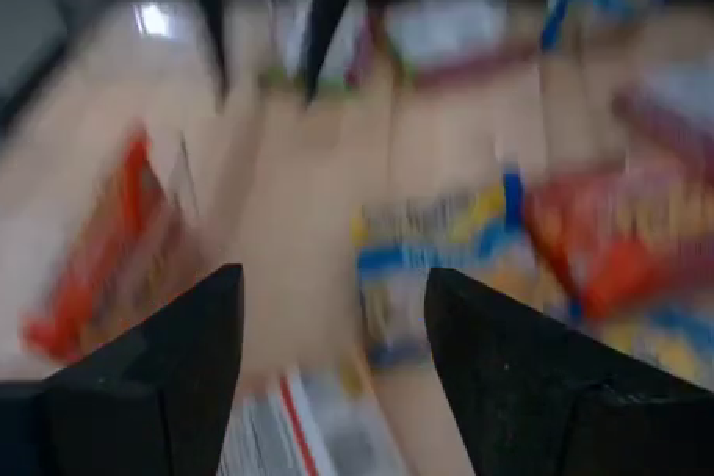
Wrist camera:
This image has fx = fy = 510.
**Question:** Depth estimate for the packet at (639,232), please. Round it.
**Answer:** The z-distance from the camera to the packet at (639,232) is 0.33 m.

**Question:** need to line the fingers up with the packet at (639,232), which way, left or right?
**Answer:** To bring the tool in line with the packet at (639,232), nudge it right.

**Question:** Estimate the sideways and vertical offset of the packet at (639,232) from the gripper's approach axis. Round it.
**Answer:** To center the packet at (639,232) on the tool axis, the gripper moves 0.22 m right and 0.08 m down.

